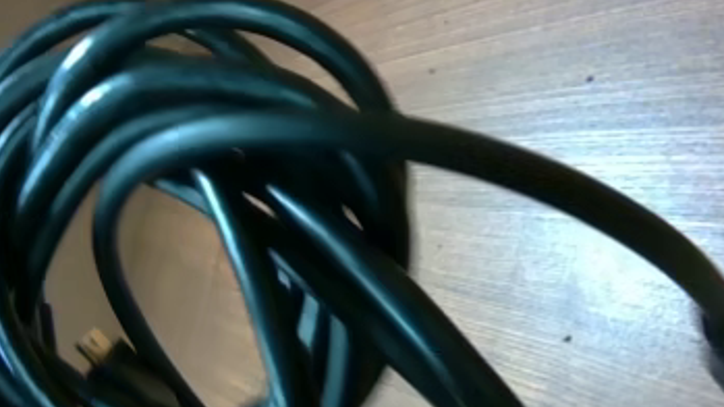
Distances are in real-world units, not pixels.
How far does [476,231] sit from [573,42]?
0.115 metres

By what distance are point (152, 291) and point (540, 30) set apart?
560 millimetres

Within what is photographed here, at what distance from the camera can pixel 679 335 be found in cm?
29.5

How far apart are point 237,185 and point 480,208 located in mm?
321

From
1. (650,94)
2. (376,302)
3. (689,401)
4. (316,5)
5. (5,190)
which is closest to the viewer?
(376,302)

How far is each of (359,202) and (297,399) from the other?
0.029 metres

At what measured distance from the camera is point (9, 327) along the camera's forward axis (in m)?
0.112

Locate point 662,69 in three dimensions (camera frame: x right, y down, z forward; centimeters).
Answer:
(14.1, -6.3, 33.5)

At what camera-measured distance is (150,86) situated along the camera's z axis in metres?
0.097

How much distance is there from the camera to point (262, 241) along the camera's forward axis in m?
0.093

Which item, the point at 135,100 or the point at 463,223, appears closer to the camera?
the point at 135,100

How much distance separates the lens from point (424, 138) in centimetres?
9.3

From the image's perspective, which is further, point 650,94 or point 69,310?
point 69,310

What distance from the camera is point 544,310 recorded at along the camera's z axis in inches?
13.82

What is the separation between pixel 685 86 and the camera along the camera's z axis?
324 mm

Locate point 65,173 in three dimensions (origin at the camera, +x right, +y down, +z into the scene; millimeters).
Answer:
(-48, -5, 105)

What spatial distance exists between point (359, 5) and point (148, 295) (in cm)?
44.1

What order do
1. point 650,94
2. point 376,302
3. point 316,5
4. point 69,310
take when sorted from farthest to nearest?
point 69,310 > point 316,5 > point 650,94 > point 376,302

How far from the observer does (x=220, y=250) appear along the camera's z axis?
664mm

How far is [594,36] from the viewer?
0.371 metres

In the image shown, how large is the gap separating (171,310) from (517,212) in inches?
18.72

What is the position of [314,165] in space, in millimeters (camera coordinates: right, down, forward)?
(-7, -5, 93)
